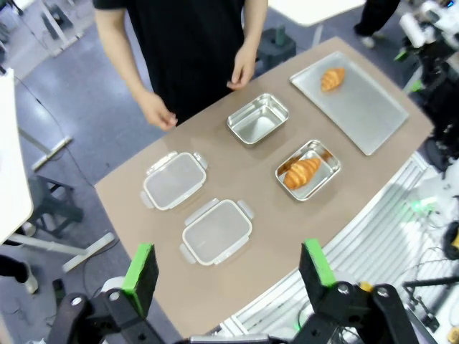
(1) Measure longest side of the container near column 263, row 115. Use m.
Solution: 0.184 m, roughly.
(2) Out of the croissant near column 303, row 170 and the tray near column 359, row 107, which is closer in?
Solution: The croissant is in front.
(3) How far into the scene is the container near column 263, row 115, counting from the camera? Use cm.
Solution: 87.7 cm or so.
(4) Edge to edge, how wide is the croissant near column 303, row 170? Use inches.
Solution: Best guess: 2.7 in.
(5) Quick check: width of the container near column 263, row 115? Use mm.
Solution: Best guess: 120 mm.
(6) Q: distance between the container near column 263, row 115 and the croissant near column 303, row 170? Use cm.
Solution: The distance is about 25.6 cm.
